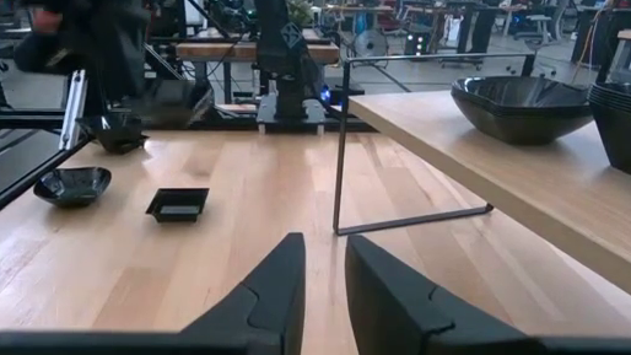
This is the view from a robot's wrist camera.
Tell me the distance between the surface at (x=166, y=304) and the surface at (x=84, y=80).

I get 591 mm.

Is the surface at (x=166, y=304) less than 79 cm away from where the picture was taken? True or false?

True.

